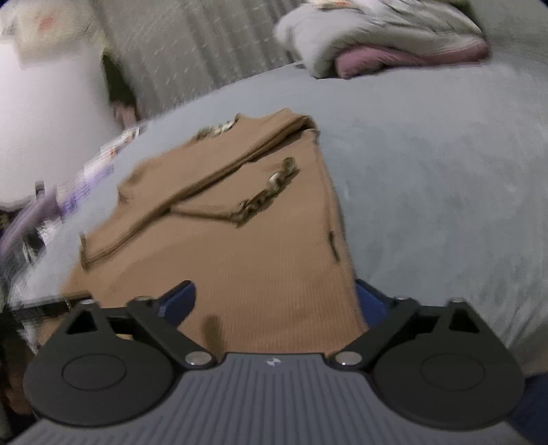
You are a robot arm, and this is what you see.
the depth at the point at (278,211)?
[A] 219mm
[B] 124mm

A

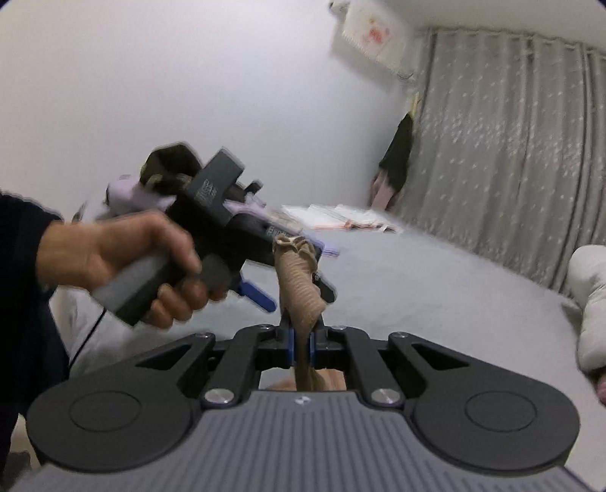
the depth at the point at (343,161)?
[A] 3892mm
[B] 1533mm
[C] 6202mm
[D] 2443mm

D

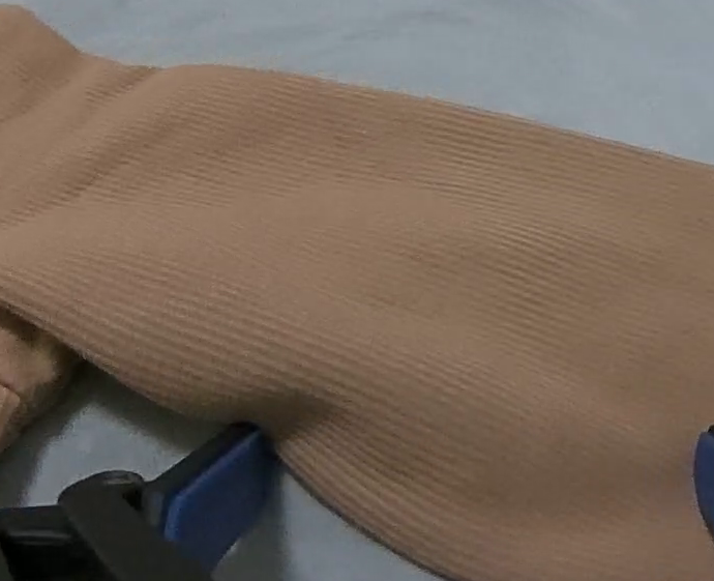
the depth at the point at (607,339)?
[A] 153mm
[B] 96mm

A

